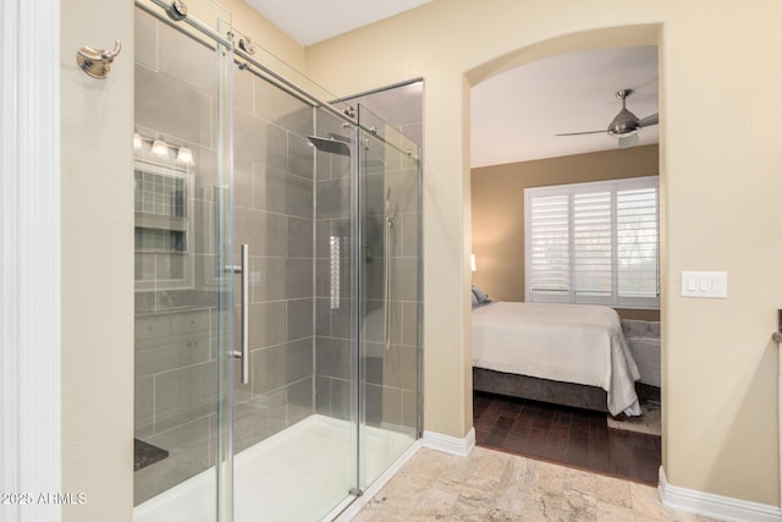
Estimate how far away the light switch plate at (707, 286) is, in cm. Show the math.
Opposite edges: (680, 284), (727, 284)
Physical size: about 22.2 cm
Apparent size = 727 - 680 = 47 px
Focal length: about 380 px
Depth = focal length * physical size / apparent size = 380 * 22.2 / 47 = 179.5 cm
